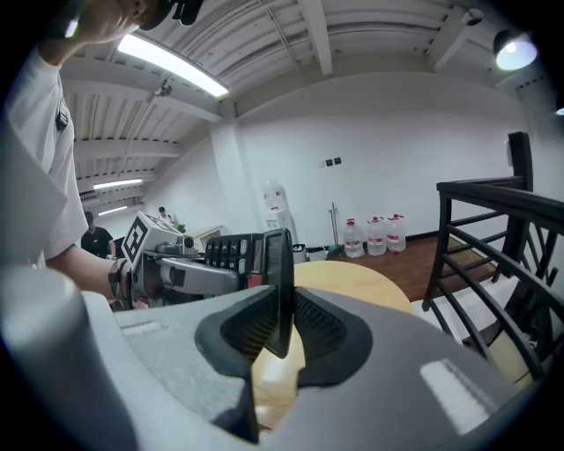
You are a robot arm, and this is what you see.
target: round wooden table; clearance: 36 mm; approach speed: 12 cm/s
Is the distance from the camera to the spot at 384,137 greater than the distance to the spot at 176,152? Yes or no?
no
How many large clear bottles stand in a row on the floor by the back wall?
There are three large clear bottles in the row.
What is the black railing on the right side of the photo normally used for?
It is normally used to stop people from falling and to give them something to hold.
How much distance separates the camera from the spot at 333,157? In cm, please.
167 cm
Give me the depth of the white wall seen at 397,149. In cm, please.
136 cm
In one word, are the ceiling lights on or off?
On
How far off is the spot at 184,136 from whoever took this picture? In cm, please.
225 cm
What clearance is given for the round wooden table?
36 mm
